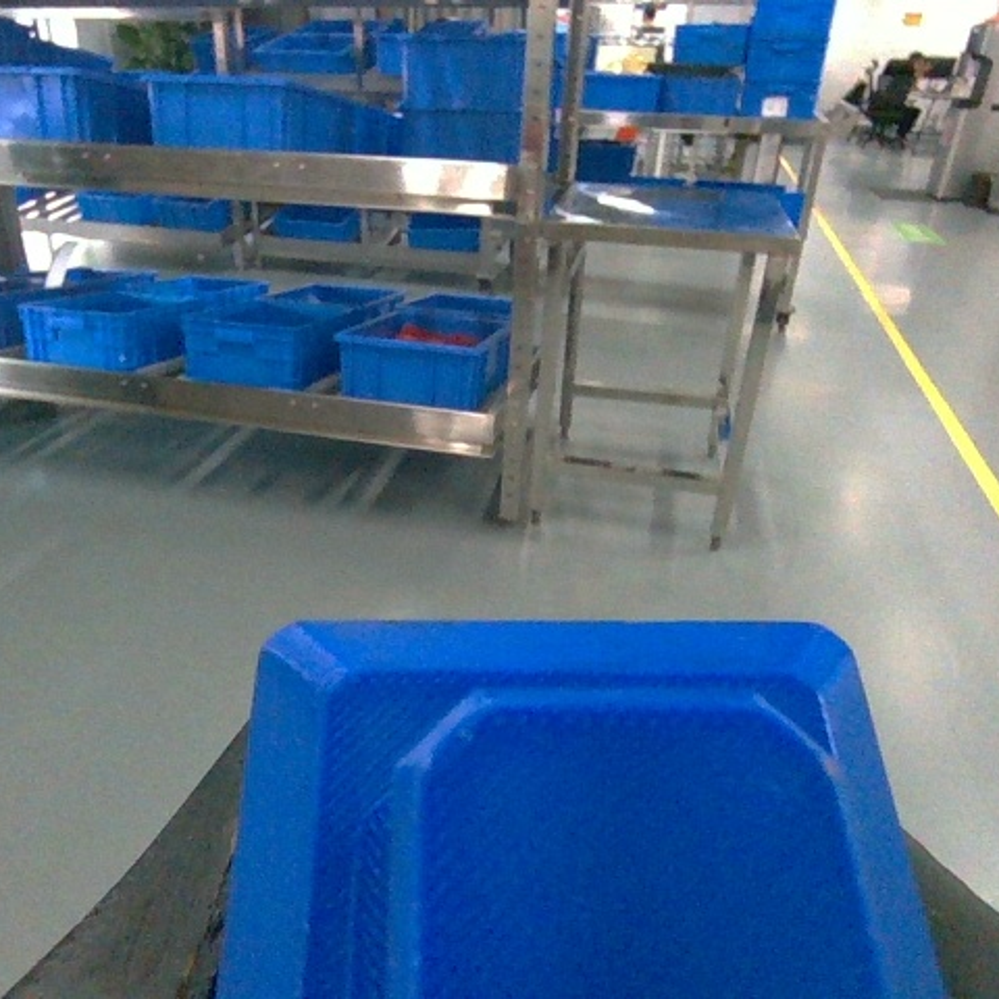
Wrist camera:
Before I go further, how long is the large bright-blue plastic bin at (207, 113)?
1.6 feet
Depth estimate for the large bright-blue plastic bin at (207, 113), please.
6.0 feet
